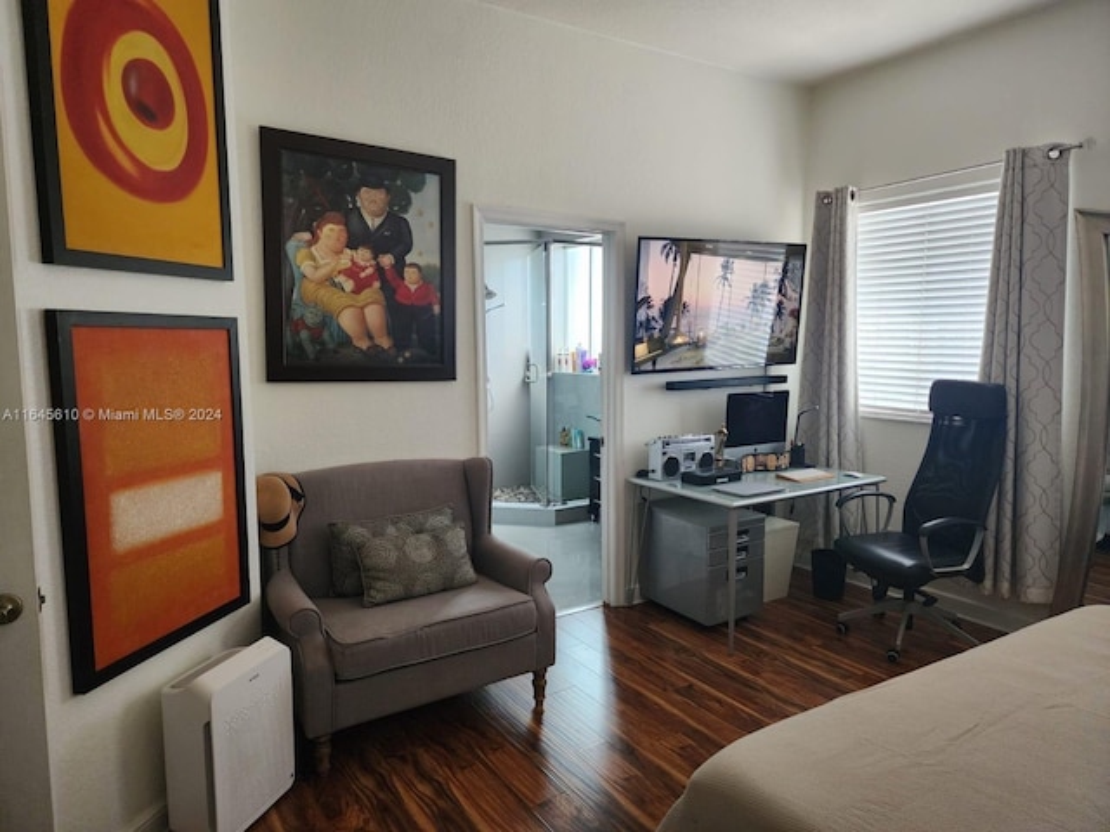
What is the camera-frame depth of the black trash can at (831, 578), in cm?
410.0
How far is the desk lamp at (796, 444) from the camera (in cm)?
417.2
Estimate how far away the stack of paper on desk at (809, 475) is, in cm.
389.1
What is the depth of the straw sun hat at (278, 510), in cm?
268.6
